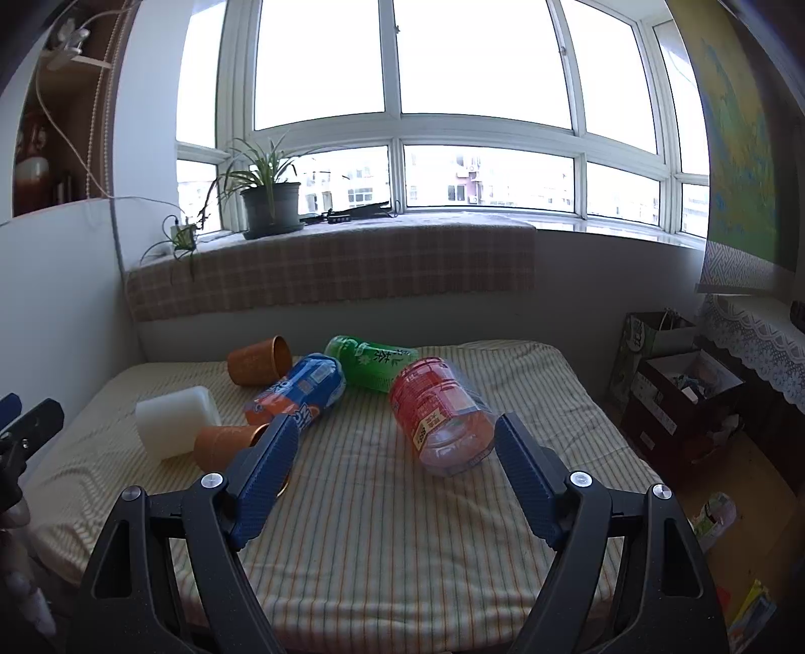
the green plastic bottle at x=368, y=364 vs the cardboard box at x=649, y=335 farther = the cardboard box
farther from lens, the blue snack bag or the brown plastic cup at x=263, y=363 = the brown plastic cup
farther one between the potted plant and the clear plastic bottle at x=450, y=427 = the potted plant
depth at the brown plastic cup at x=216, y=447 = 0.230 m
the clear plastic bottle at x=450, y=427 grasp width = 0.069 m
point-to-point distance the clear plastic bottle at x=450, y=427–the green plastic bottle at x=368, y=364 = 0.166 m
